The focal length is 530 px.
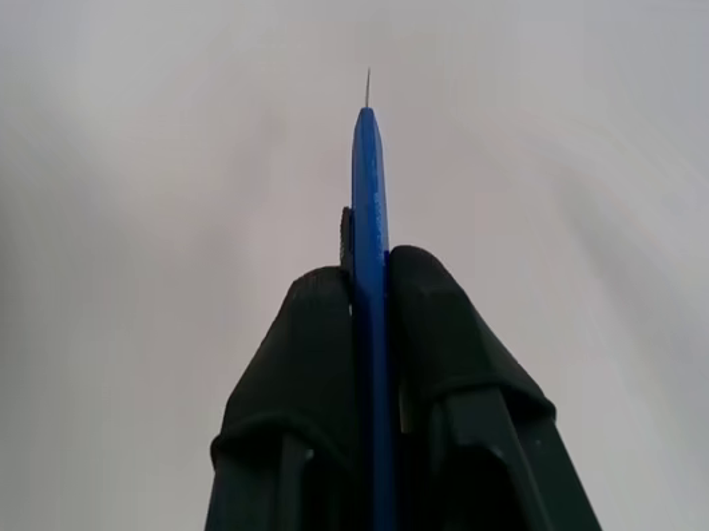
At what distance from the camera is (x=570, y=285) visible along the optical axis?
7.40 inches

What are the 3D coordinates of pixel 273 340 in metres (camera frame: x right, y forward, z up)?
(-0.011, 0.070, -0.010)

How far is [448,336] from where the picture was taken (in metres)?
0.07

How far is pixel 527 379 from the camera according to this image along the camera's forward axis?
0.07 meters

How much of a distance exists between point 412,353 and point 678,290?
162 mm

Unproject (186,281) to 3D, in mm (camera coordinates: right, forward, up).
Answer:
(-59, 185, -5)

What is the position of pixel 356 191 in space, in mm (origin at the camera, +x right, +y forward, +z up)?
(0, 98, 14)

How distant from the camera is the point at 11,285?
18.3 centimetres

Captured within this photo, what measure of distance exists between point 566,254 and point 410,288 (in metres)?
0.14

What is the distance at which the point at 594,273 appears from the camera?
0.626ft

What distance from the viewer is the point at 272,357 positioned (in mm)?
67

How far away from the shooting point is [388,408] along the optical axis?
69 millimetres

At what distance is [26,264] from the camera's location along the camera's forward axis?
0.19 m

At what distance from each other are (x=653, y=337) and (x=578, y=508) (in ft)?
0.48

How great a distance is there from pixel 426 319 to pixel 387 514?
0.95 inches

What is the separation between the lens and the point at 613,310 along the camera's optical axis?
7.24 inches
